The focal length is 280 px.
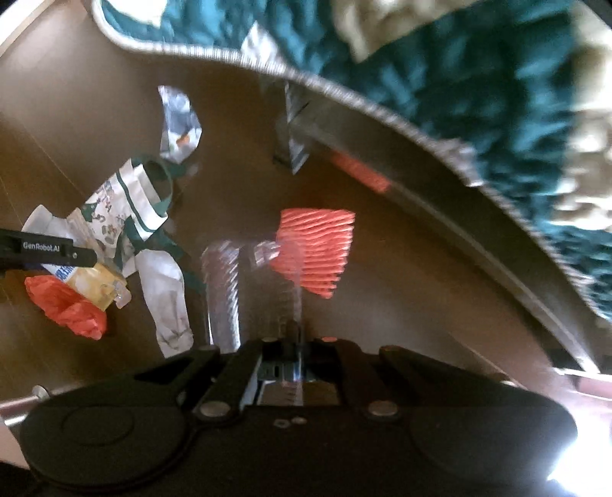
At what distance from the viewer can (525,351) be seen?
1.069ft

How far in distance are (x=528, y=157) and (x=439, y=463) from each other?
0.133 metres

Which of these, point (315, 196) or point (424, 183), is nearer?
point (424, 183)

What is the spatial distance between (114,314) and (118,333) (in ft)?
0.090

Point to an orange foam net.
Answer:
(318,252)

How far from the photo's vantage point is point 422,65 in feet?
0.328

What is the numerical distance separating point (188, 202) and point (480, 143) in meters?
0.340

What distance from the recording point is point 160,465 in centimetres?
3.6

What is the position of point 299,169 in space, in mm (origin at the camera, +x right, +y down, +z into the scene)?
(-1, -118, 362)

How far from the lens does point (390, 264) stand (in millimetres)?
343

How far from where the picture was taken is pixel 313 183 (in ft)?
1.179

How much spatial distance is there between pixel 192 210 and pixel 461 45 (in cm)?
34.6

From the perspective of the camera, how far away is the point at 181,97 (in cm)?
33.2

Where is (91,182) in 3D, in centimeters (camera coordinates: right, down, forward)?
(-33.9, -12.5, 36.0)

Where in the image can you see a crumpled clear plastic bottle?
(226, 279)

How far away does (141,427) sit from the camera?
0.045 metres

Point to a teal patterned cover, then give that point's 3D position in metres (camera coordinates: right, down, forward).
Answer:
(459,77), at (0.070, -0.080, 0.091)

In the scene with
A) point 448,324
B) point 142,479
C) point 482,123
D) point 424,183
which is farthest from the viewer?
point 448,324

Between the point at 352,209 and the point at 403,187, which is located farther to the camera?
the point at 352,209

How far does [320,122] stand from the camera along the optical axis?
249 mm
